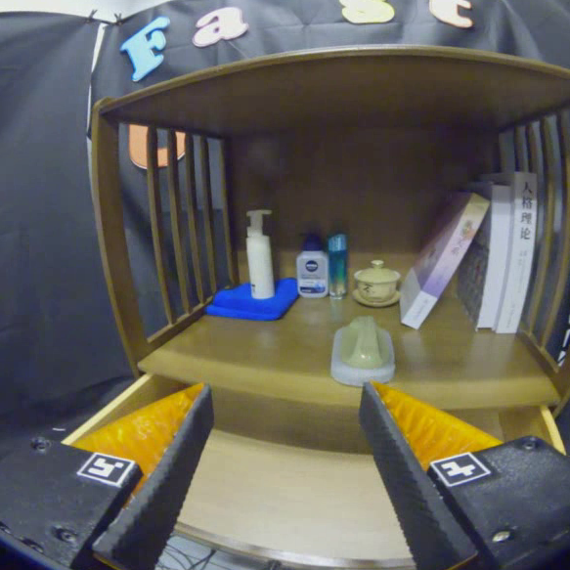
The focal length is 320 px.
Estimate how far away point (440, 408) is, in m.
0.272
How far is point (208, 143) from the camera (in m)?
0.578
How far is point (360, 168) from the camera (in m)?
0.552
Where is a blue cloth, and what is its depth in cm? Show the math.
Pixel: (234, 305)
Endpoints: (206, 309), (296, 296)
Size in pixels = sqrt((296 - 206)**2 + (309 - 296)**2) = 91 px
Real size ~ 16.4 cm
Distance from the camera = focal length * real size / size in pixels = 320 * 16.4 / 91 = 57.7 cm
